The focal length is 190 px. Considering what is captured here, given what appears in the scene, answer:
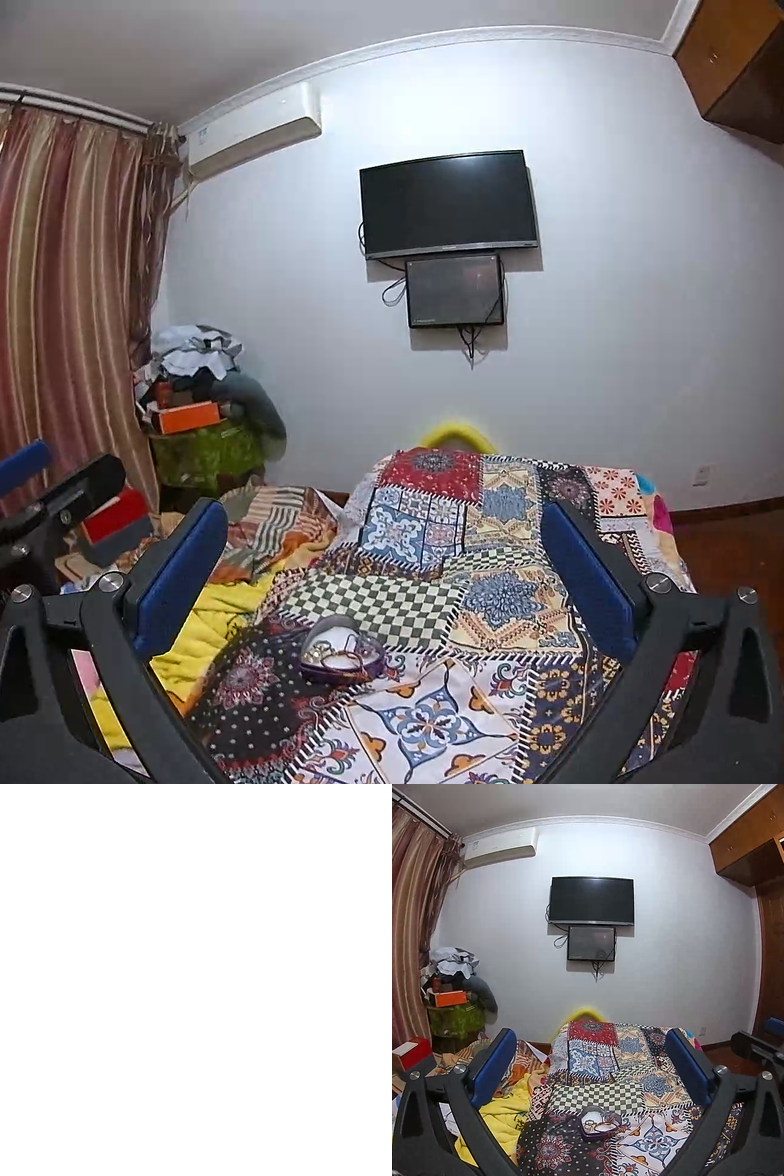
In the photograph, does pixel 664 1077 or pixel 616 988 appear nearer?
pixel 664 1077

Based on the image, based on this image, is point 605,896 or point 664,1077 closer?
point 664,1077

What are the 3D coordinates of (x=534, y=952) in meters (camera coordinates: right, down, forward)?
(-0.476, -0.244, 1.590)

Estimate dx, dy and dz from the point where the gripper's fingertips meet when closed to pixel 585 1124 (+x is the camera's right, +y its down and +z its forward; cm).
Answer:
(-0.9, 29.7, 19.7)

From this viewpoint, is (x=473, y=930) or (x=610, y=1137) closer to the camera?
(x=610, y=1137)

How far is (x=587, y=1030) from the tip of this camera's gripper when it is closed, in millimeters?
786

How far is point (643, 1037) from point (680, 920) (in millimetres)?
1240

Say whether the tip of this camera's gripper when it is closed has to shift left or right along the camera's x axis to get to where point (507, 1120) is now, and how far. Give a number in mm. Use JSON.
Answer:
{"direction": "left", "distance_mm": 230}

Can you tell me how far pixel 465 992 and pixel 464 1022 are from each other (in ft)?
0.802

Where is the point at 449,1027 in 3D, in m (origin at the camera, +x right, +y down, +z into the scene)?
(-1.156, 0.396, 1.183)

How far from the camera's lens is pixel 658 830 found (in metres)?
1.440

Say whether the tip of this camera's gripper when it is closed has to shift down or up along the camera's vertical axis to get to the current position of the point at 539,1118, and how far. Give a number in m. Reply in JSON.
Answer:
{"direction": "down", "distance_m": 0.323}

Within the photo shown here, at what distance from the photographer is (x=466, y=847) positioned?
1.421 meters

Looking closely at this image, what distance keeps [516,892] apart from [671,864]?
157.6 cm

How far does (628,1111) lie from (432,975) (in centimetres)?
176.3

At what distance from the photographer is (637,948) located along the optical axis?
158.6 centimetres

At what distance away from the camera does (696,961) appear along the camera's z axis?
159.6 centimetres

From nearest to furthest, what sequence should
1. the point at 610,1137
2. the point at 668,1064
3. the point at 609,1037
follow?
the point at 610,1137 < the point at 668,1064 < the point at 609,1037

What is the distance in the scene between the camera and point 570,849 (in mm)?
1480

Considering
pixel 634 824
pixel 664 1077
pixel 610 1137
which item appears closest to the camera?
pixel 610 1137

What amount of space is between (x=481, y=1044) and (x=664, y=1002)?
1.561 m

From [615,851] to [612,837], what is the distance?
19.5cm

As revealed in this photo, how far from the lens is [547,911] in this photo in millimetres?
1551

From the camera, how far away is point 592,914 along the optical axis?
1488 millimetres

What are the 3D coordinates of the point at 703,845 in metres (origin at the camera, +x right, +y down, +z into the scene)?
(1.372, -1.610, 1.445)

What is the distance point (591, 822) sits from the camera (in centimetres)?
143.6

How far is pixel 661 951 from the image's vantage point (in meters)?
1.588
